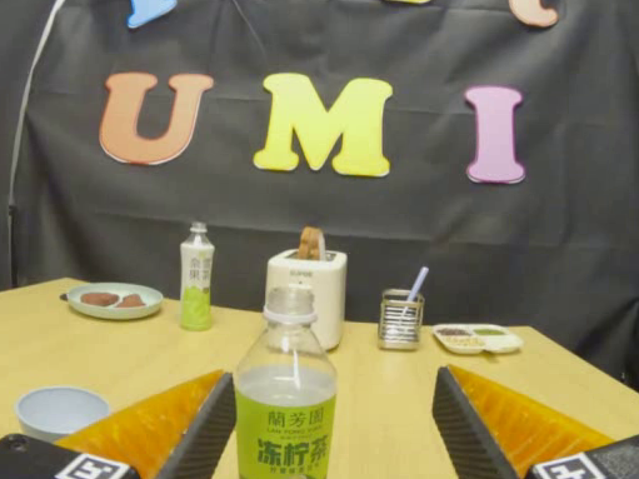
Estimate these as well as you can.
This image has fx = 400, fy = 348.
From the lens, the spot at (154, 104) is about 98.6 cm away.
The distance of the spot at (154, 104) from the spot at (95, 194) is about 32.9 cm.
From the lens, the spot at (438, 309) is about 93.5 cm away.
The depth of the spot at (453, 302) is 92.8 cm.
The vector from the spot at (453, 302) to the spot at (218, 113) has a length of 80.7 cm.
